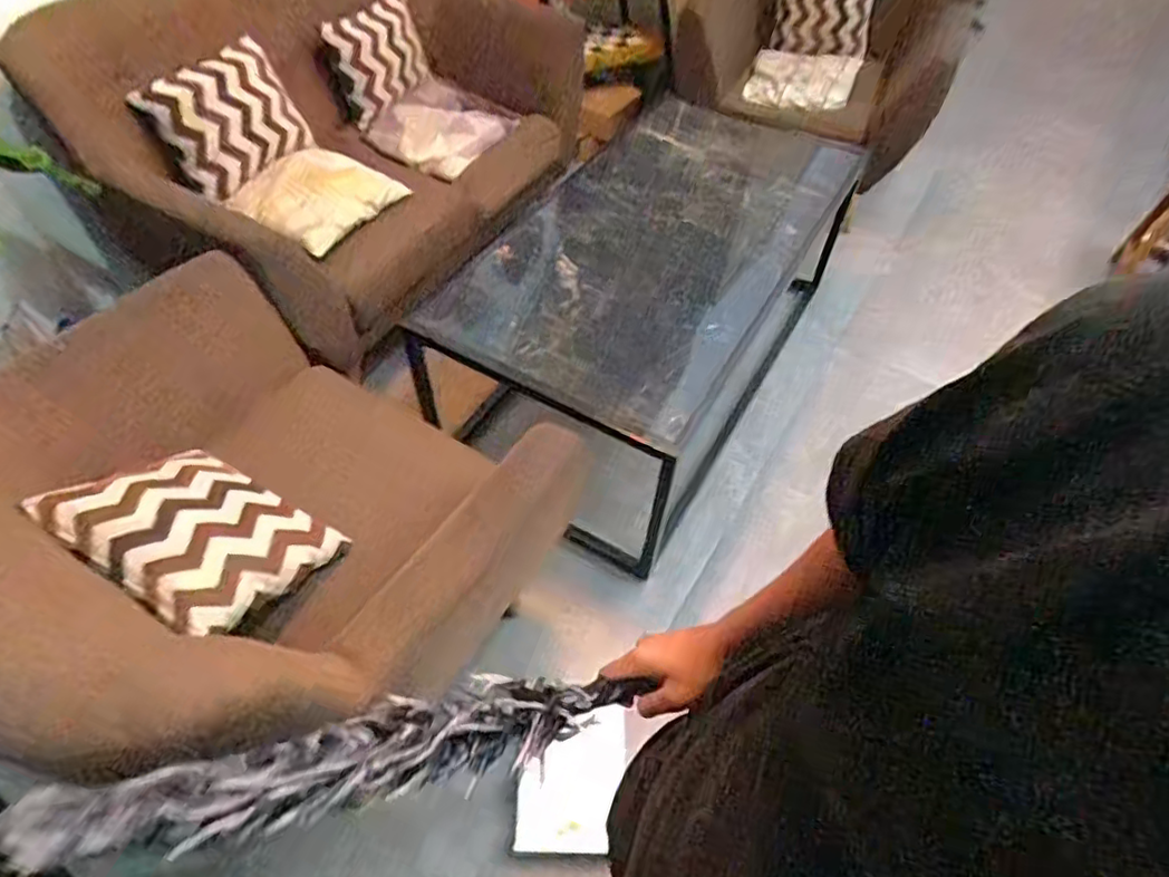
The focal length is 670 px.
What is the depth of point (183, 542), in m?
0.965
